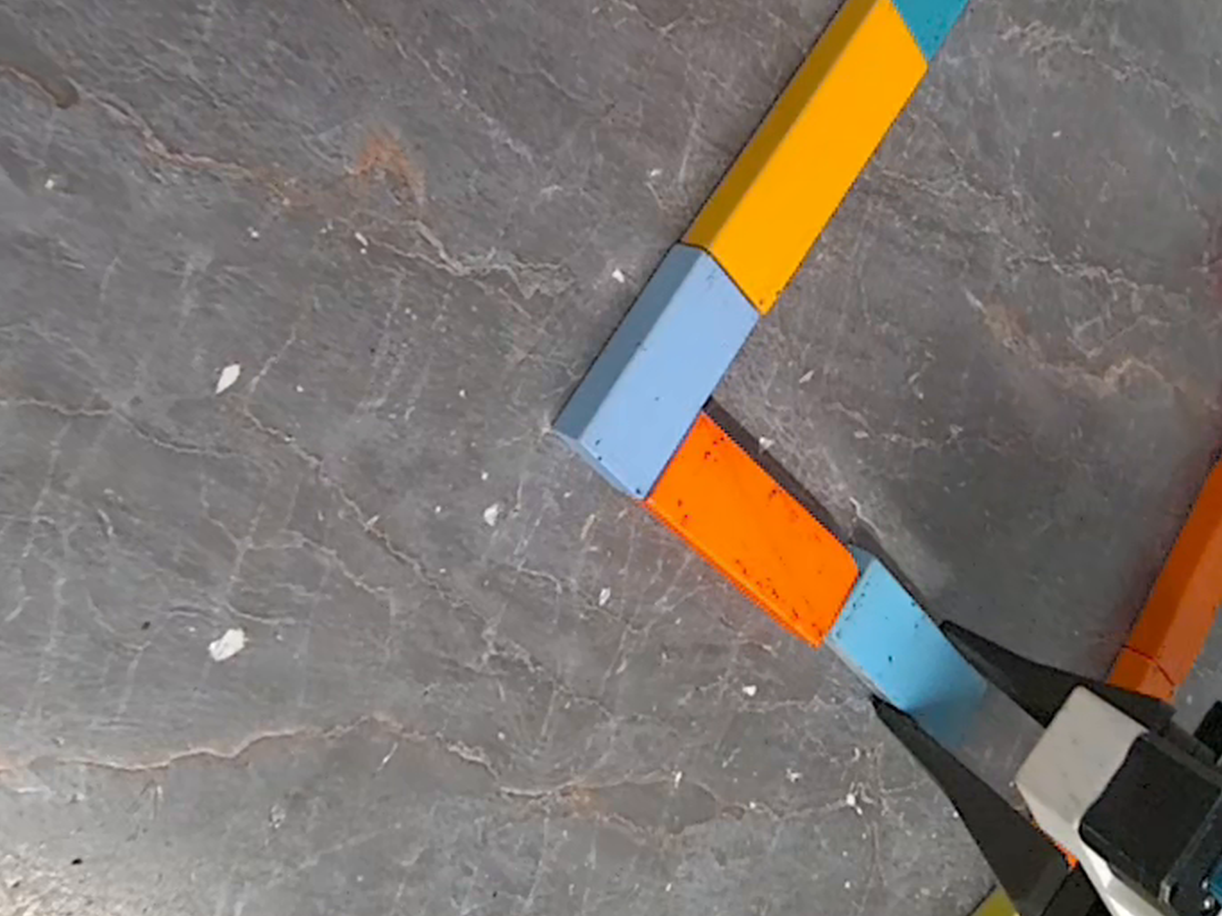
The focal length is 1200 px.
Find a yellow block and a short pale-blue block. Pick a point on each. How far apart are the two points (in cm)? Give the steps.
Yellow block: pixel (797, 170), depth ≈ 33.7 cm
Short pale-blue block: pixel (628, 415), depth ≈ 31.8 cm
Offset in the image plane ≈ 7.9 cm
Depth offset = 33.7 - 31.8 = 1.9 cm
Total distance = √(offset in the image plane² + depth offset²) = √(7.9² + 1.9²) = 8.1 cm
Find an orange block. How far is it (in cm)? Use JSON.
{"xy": [712, 498], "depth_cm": 34.0}
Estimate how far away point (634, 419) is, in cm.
31.9
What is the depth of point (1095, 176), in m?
0.441
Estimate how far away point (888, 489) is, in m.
0.406
